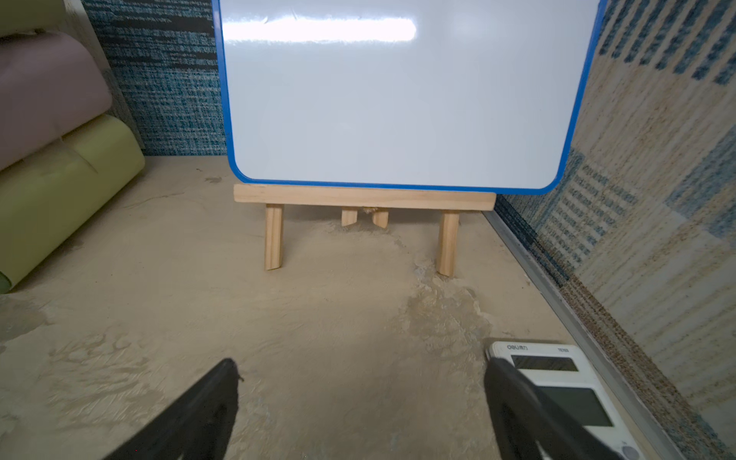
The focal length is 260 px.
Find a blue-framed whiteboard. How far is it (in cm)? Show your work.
Position in the image: (399, 99)
Edge pixels: (221, 96), (582, 96)
Span in pixels = 582 - 221 = 361 px
True span ~ 30.0 cm
Distance from the camera = focal length * true span / span in pixels = 260 * 30.0 / 361 = 21.6 cm
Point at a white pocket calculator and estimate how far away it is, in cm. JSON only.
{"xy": [565, 394], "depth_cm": 19.2}
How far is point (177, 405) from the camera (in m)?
0.071
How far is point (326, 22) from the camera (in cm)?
19.4
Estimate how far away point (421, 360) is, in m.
0.214
